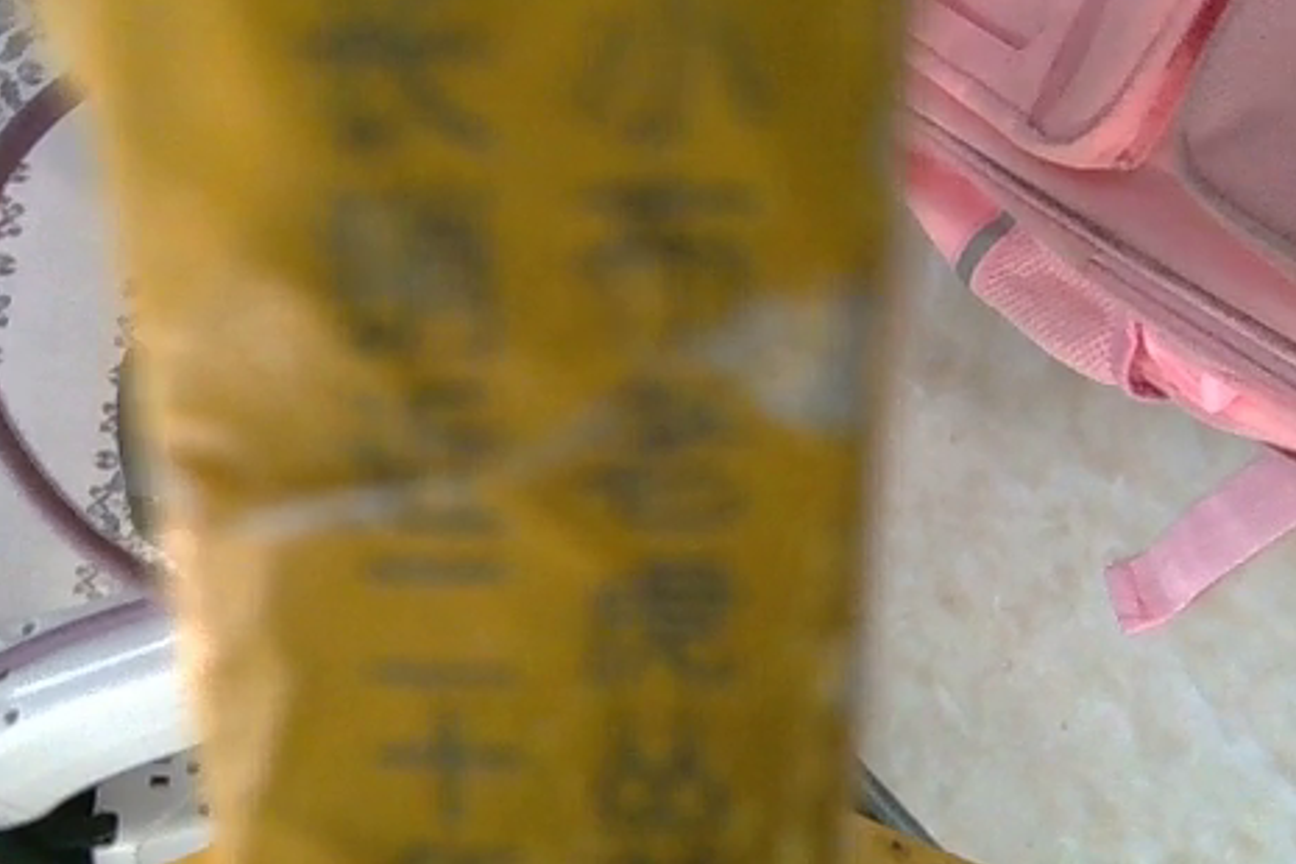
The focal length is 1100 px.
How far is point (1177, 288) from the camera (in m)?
0.303
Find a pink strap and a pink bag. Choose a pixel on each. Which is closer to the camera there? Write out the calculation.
Pink strap: pixel (1275, 494), depth ≈ 35.4 cm
Pink bag: pixel (1183, 90), depth ≈ 29.7 cm
Depths: 29.7 < 35.4
Closer: pink bag
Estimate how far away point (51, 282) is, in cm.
69.1
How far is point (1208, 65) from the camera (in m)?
0.282
